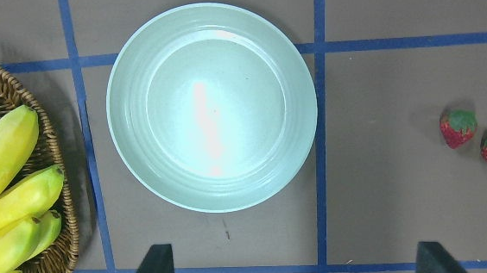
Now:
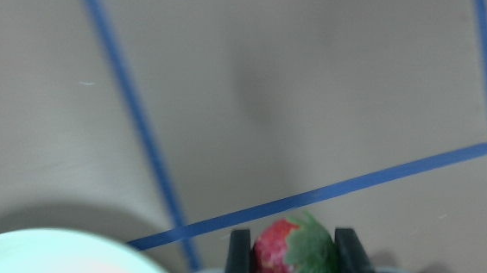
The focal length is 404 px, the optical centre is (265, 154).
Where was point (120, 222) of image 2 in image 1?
[279, 27]
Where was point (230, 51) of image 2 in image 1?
out of view
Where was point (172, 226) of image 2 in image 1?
[314, 40]
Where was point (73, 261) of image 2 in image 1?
[240, 46]
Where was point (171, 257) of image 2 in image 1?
[307, 65]
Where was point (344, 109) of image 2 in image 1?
out of view
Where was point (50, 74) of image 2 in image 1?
out of view
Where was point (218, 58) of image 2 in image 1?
out of view
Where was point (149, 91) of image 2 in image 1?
out of view
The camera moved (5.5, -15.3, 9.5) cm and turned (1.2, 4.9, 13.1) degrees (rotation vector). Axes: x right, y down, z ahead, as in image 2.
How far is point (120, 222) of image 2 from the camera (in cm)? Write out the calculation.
Same point in image 1: (279, 27)
Lens distortion: small
Corrected for the turn = (279, 27) rotated by (-1.2, -4.9, -13.1) degrees = (217, 40)
Shift in y = 40 - 222 = -182 px
Pixels from centre = 40 - 154 = -114 px
Depth = (focal length * move down - pixels from centre * move ahead) / shift = (404 * (-15.3) - (-114) * 9.5) / (-182) = (-6181.2 - (-1083)) / (-182) = -5098.2 / (-182) = 28.0 cm
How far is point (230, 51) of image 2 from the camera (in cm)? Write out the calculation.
Same point in image 1: out of view, so can't triangulate
Depth: about 25.7 cm
